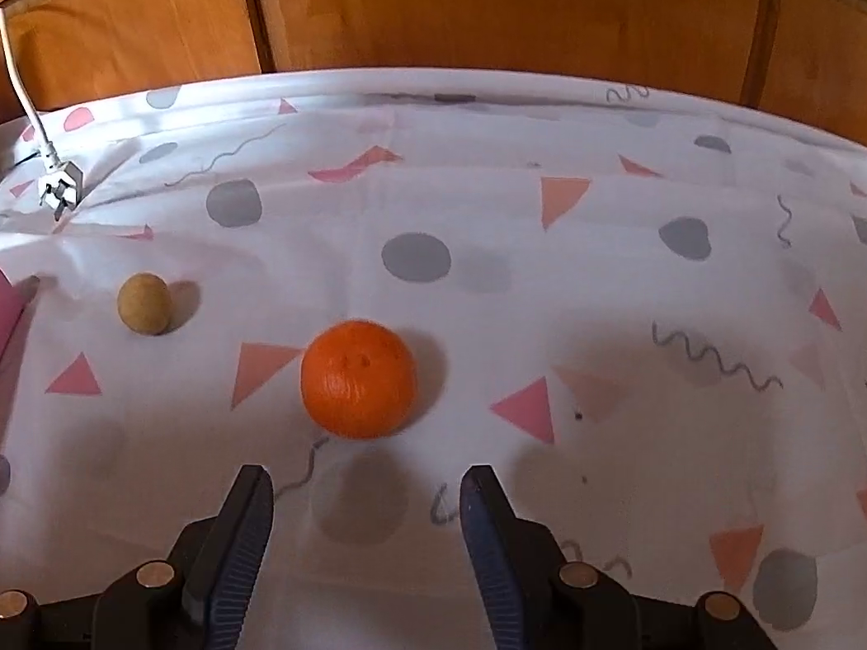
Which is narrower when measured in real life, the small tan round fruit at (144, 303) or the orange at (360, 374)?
small tan round fruit
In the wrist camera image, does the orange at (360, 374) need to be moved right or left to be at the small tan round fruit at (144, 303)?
left
